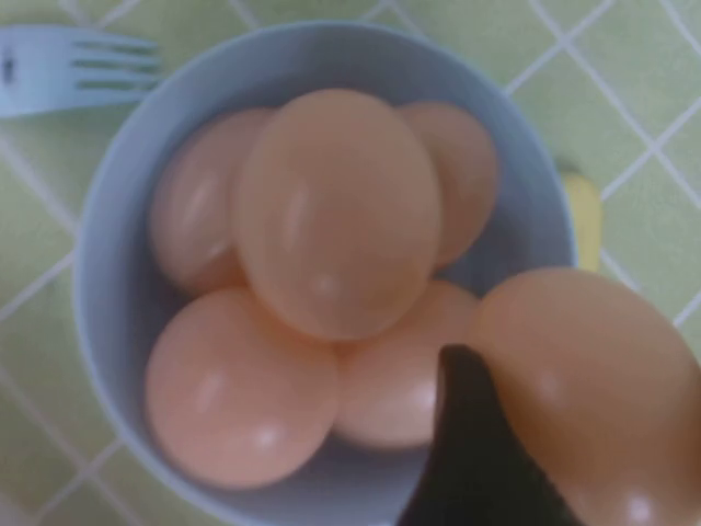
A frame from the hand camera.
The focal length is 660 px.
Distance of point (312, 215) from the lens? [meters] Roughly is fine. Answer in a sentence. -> The photo places point (312, 215) at a depth of 0.13 meters.
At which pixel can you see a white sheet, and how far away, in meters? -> The camera can't see the white sheet from here.
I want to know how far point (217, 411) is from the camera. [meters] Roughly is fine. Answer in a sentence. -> From the viewpoint of this photo, point (217, 411) is 0.14 meters away.
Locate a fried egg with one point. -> The camera can't see the fried egg from here.
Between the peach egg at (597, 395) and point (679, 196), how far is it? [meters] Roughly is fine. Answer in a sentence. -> Going straight from point (679, 196) to the peach egg at (597, 395) covers 0.16 meters.
